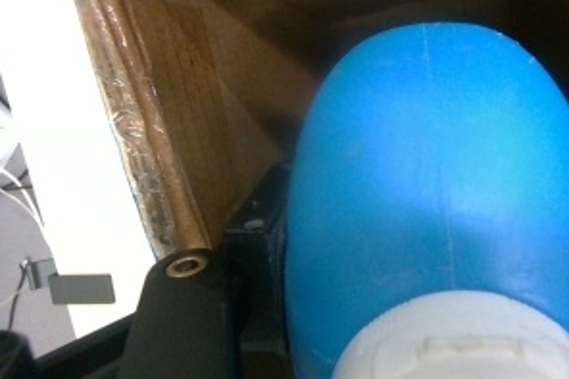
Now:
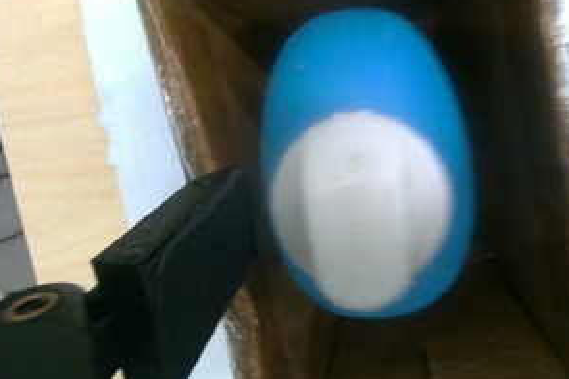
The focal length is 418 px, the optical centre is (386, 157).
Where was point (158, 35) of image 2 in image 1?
[106, 40]
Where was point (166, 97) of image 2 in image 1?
[122, 142]
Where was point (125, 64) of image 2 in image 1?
hidden
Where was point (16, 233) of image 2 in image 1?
hidden
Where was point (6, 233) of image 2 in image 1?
hidden
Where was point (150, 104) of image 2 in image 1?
hidden
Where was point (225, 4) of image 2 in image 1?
out of view
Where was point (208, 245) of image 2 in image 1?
on the gripper
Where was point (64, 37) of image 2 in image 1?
out of view
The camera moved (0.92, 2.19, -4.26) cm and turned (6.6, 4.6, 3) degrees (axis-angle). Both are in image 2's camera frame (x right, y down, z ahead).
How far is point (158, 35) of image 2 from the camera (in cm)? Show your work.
Same point in image 1: (106, 40)
Lens distortion: small
With the camera's turn undone = (106, 40) rotated by (-6.6, -4.6, -3) degrees = (57, 101)
Shift in x = 57 - 158 = -101 px
Pixels from centre = 57 - 386 = -329 px
Depth = (focal length × move right - pixels from centre × move ahead) / shift = (418 × 0.92 - (-329) × (-4.26)) / (-101) = (384.56 - 1401.54) / (-101) = -1016.98 / (-101) = 10.1 cm
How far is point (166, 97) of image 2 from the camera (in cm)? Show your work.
Same point in image 1: (122, 142)
Lens distortion: small
With the camera's turn undone = (122, 142) rotated by (-6.6, -4.6, -3) degrees = (72, 206)
Shift in y = 206 - 97 = 109 px
Pixels from centre = 206 - 157 = 49 px
Depth = (focal length × move down - pixels from centre × move ahead) / shift = (418 × 2.19 - 49 × (-4.26)) / 109 = (915.42 - (-208.74)) / 109 = 1124.16 / 109 = 10.3 cm
